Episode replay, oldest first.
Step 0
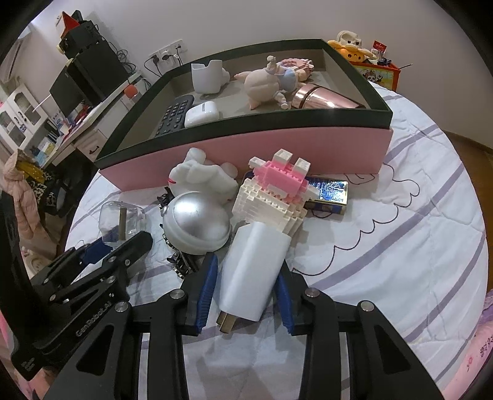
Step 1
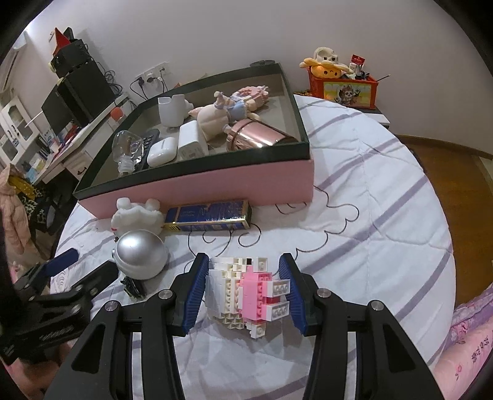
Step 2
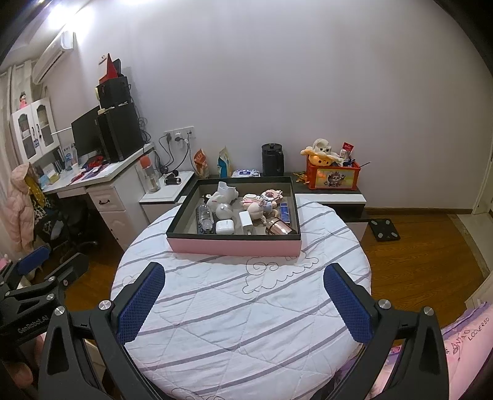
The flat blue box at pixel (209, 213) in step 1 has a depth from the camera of 15.6 cm.
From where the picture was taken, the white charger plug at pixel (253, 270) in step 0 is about 9.3 cm away.
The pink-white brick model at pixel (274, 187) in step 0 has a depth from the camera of 10.2 cm.
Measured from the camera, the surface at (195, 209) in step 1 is 16.2 cm away.
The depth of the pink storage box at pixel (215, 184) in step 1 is 14.2 cm.
